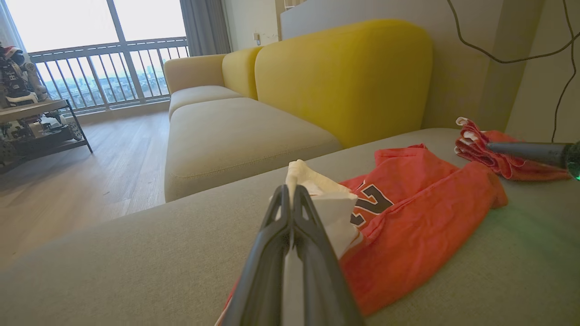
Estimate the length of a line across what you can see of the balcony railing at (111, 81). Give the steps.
Real size ≈ 86.3 cm
Edges: (107, 44), (114, 108)
Size in the image = √((114 − 107)² + (108 − 44)²) = 64 px
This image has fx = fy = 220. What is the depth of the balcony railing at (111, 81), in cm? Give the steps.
Depth = focal length × real size / size in the image = 220 × 86.3 / 64 = 296.7 cm
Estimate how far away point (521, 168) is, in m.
0.343
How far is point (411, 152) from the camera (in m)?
0.395
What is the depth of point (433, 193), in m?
0.305
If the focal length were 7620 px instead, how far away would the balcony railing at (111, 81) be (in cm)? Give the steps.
Depth = focal length × real size / size in the image = 7620 × 86.3 / 64 = 10275.1 cm
